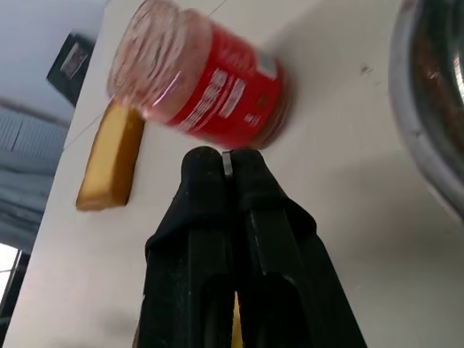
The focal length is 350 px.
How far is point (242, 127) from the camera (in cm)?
17.1
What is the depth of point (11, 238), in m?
1.285
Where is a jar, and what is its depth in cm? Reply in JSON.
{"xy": [192, 77], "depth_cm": 15.2}
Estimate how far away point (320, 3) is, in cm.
18.9
